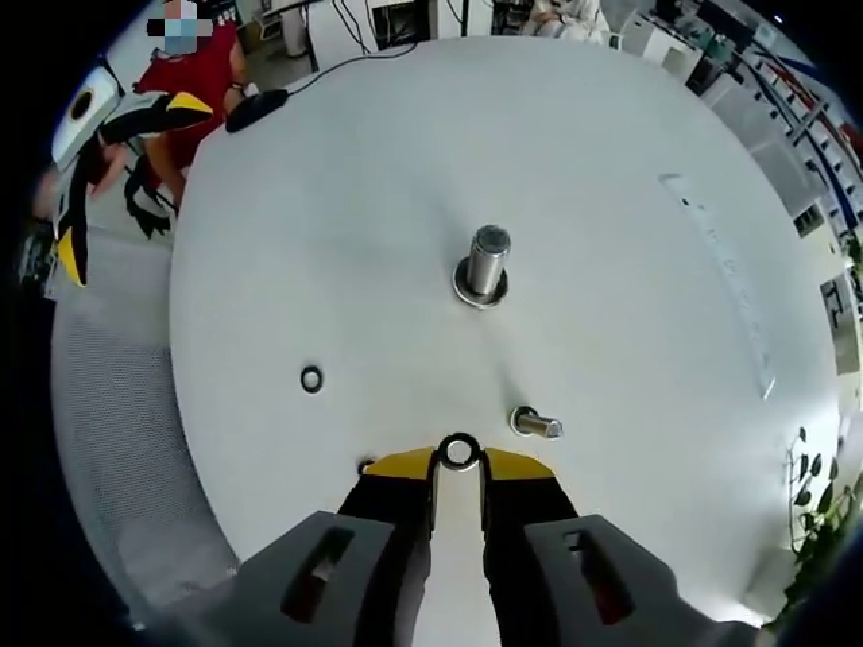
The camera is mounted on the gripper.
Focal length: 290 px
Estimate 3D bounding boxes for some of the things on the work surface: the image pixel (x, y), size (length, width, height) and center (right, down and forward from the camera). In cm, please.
1. large metal bolt: [525, 421]; [1.6, 1.5, 6.2]; [5.7, 5.5, 14.5] cm
2. large metal bolt: [480, 279]; [3.6, 2.5, 6.9]; [3.0, -2.8, 16.5] cm

